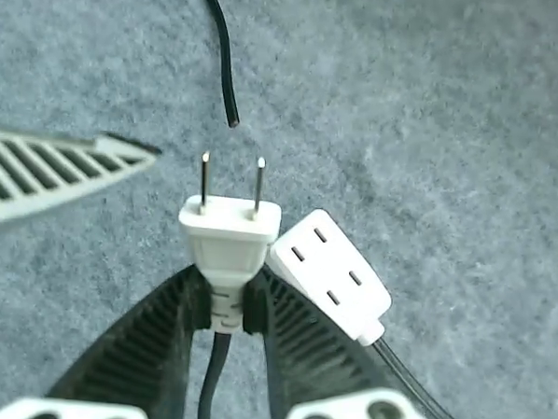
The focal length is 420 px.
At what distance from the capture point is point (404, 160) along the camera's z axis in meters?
0.225

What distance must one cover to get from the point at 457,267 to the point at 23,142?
0.192m

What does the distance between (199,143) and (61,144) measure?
14.2cm

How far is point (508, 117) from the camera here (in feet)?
0.793

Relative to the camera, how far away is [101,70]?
0.733 feet

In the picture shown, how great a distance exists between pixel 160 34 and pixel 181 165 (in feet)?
0.274

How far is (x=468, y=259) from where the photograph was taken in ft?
0.688

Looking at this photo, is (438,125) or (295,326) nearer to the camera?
(295,326)

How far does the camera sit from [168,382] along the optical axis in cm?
8.5

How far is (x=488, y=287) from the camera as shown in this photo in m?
0.206

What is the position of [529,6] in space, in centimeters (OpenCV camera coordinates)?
(16.1, -13.1, 27.3)

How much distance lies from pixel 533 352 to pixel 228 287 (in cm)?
16.0

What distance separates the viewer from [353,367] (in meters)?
0.089

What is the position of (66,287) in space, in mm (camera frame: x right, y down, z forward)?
(-93, 34, 185)

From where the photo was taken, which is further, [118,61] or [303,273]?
[118,61]

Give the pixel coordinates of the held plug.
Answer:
[230, 234]

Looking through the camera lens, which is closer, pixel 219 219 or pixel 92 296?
pixel 219 219

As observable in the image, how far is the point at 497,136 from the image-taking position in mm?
236
